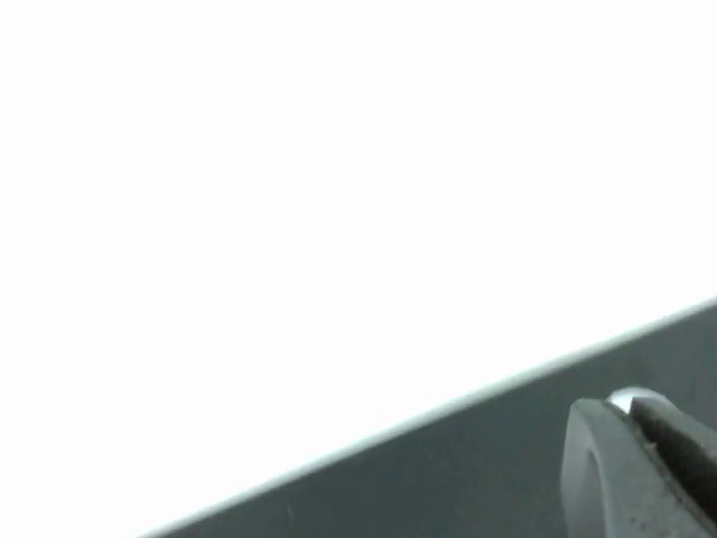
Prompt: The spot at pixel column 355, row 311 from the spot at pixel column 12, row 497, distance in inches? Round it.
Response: 12 inches.

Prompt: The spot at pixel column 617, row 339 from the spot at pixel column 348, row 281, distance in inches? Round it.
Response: 14 inches.

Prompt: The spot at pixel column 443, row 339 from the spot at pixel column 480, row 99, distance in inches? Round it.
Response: 9 inches.

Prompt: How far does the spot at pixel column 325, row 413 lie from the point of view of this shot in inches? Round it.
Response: 25 inches.

